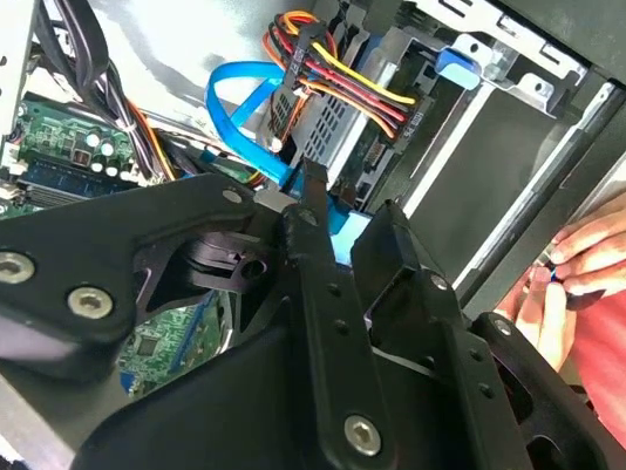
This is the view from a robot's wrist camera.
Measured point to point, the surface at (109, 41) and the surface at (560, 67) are 25 cm apart.
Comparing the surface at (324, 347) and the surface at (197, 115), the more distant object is the surface at (197, 115).
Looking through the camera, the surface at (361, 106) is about 18 cm away.
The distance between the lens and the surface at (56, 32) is 19 cm.
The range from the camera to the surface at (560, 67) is 17 cm.
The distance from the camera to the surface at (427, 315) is 11 cm.
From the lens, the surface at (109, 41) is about 28 cm away.
